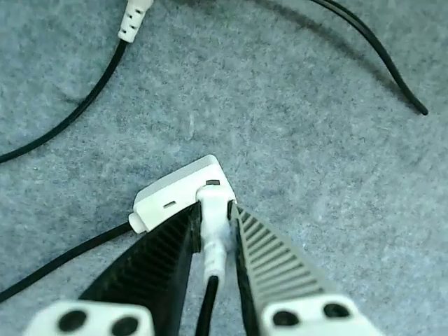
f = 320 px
The distance between the lens and the outlet socket near (175, 196) is six inches.
Judging by eye, the slim white two-prong plug near (211, 238) is five inches from the camera.
When the spot at (190, 148) and the spot at (402, 173) are compared by distance to the camera, the closer is the spot at (190, 148).
From the viewpoint of this photo, the spot at (327, 15) is seven inches away.
